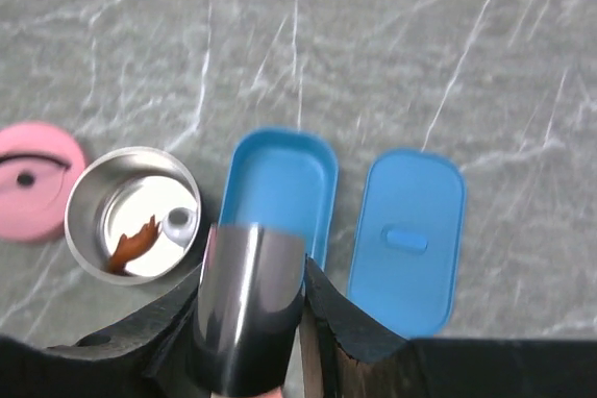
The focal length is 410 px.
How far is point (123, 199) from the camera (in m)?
0.409
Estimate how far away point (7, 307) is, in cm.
39.8
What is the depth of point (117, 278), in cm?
34.1
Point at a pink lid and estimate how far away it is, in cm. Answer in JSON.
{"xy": [22, 173], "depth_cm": 40.7}
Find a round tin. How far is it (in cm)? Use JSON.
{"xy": [135, 183], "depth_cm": 41.1}
